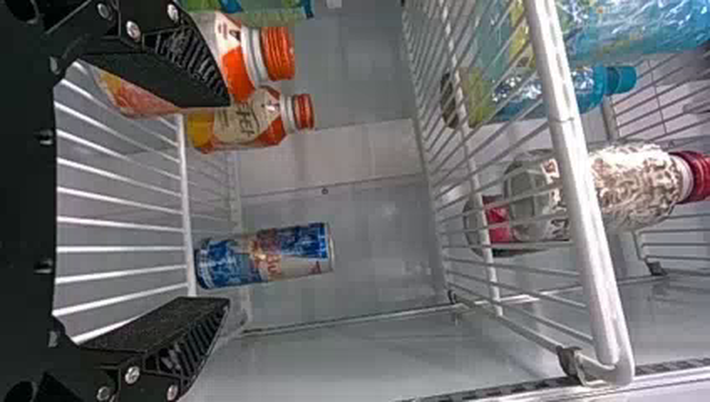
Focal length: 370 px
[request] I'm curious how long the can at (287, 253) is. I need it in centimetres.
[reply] 13.0 cm
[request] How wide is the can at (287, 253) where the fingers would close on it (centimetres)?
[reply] 4.9 cm
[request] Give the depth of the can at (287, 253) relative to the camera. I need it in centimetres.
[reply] 34.4 cm
